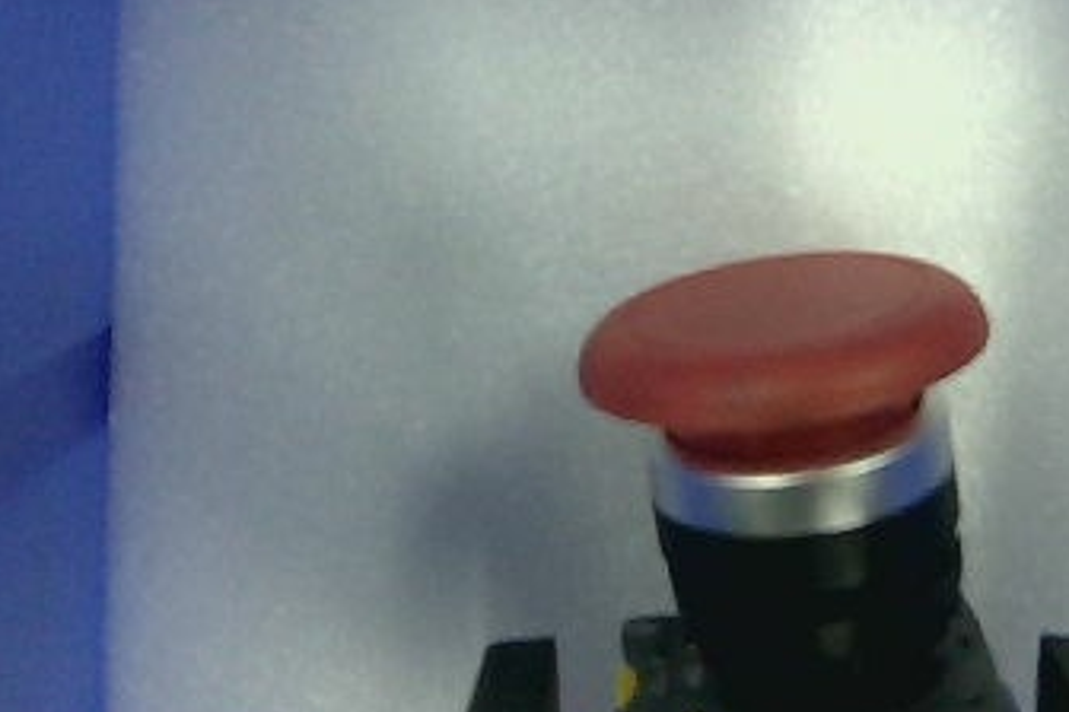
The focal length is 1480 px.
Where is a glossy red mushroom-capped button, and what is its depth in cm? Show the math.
Position in the image: (784, 363)
Opposite edges: (585, 391), (989, 334)
Apparent size = √((989 - 585)² + (391 - 334)²) = 408 px
Real size ≈ 3.8 cm
Depth = focal length · real size / apparent size = 1480 · 3.8 / 408 = 13.8 cm
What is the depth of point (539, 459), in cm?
16.5
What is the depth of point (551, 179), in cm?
16.1
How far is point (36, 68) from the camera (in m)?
0.138
